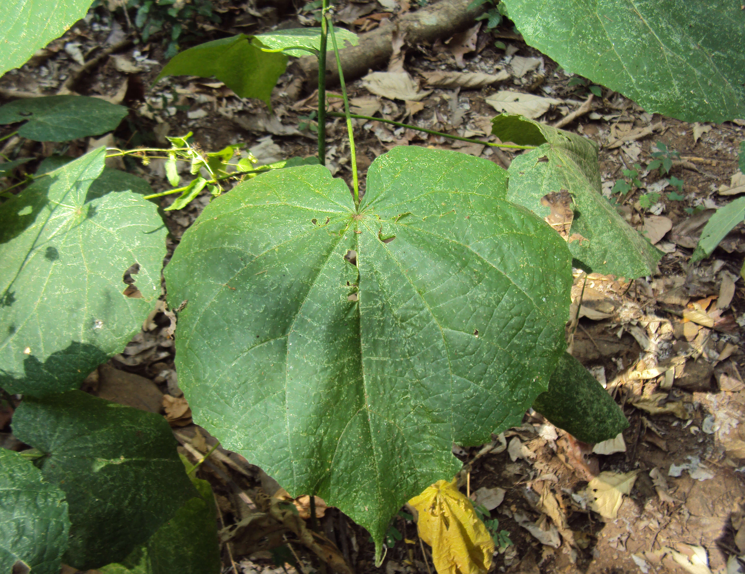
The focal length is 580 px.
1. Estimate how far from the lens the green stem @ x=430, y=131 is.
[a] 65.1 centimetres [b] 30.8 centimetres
[b] 30.8 centimetres
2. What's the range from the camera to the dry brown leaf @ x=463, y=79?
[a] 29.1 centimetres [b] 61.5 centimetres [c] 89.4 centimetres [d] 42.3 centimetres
[b] 61.5 centimetres
